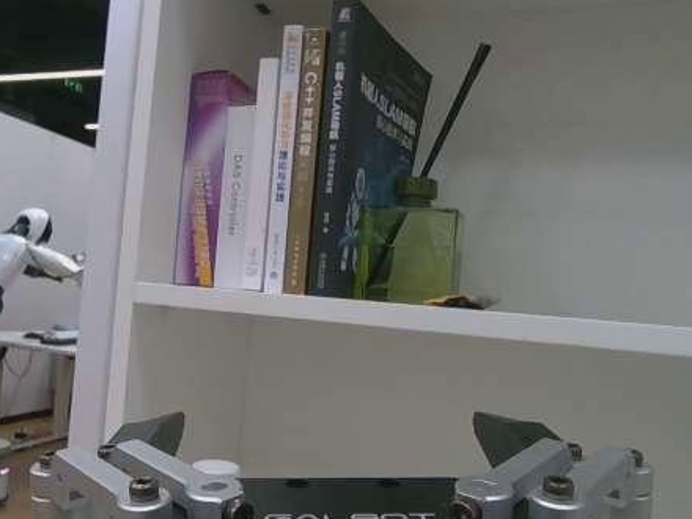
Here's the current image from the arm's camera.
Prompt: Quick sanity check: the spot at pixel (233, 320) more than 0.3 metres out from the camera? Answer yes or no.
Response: Yes

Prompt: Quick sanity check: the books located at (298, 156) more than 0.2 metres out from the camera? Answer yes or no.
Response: Yes

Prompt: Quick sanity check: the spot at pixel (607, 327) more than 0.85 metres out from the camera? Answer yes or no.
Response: No

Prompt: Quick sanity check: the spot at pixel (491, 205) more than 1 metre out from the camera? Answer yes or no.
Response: No

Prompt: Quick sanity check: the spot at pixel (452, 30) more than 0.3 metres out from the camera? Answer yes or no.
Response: Yes

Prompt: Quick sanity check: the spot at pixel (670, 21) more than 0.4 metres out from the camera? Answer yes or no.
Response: Yes

